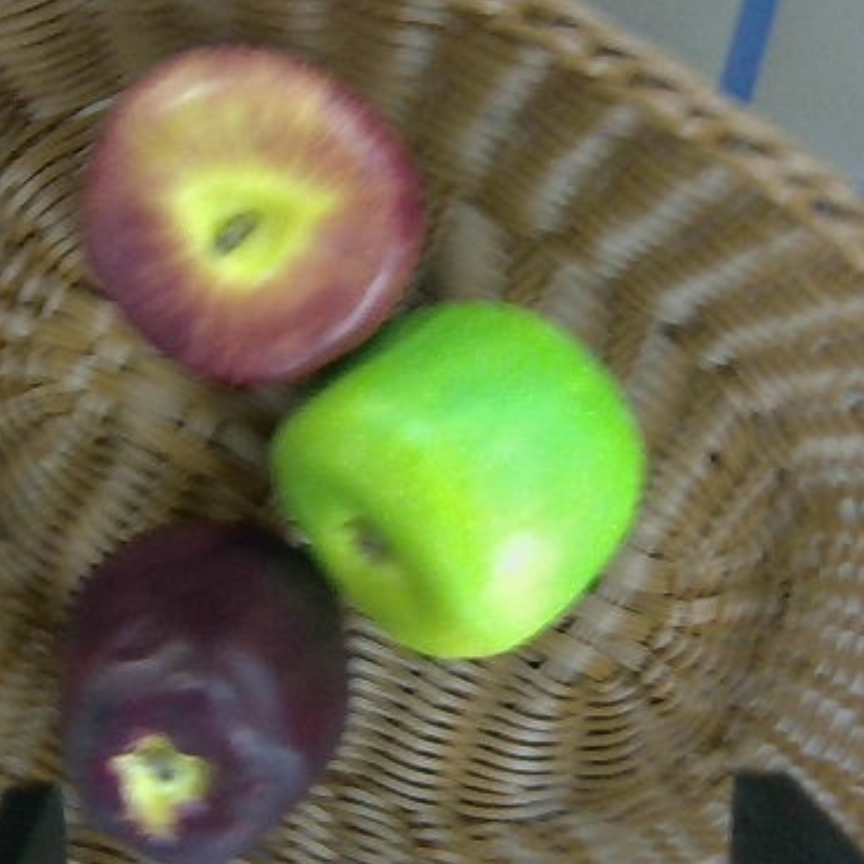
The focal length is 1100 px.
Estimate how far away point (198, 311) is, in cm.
22.7
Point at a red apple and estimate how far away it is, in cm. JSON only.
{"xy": [250, 198], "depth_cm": 22.4}
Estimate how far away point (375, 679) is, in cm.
31.4
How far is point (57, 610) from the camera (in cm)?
30.8
